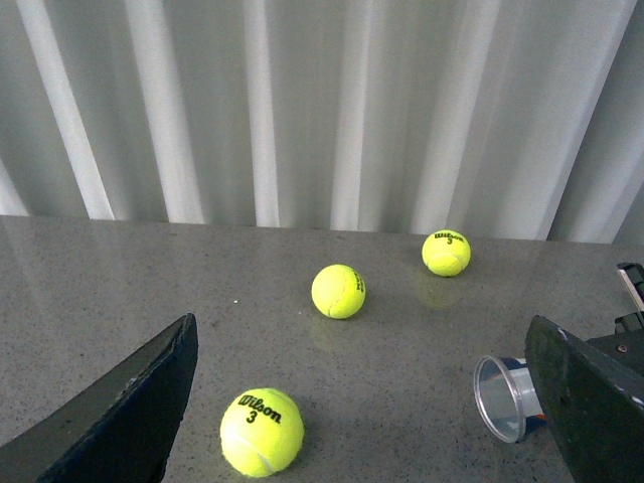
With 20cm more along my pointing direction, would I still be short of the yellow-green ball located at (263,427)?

No

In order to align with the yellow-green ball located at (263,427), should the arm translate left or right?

Left

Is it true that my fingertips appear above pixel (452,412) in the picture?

Yes

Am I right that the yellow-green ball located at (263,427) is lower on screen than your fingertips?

Yes

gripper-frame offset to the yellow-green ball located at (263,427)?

Left by 5.4cm, down by 20.5cm, forward by 12.1cm

